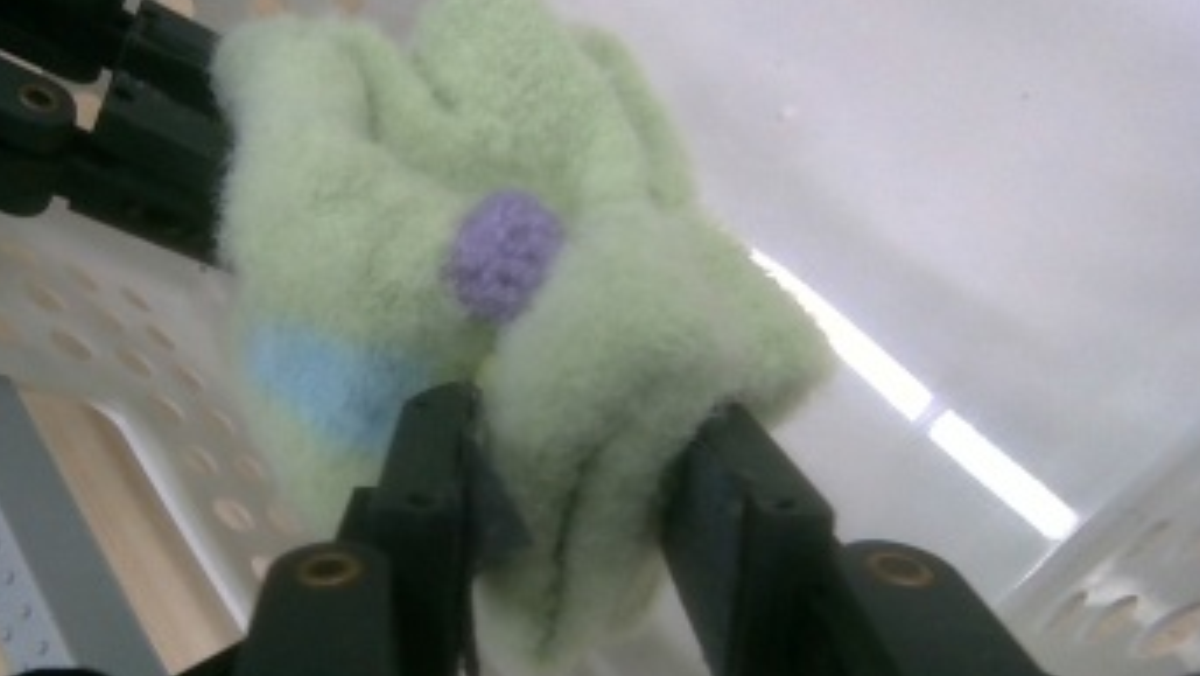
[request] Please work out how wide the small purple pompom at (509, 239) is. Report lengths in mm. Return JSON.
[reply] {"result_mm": 11}
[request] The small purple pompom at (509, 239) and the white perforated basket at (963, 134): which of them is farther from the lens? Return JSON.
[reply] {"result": "white perforated basket"}
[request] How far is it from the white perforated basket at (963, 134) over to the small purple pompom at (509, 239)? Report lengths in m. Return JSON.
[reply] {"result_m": 0.12}
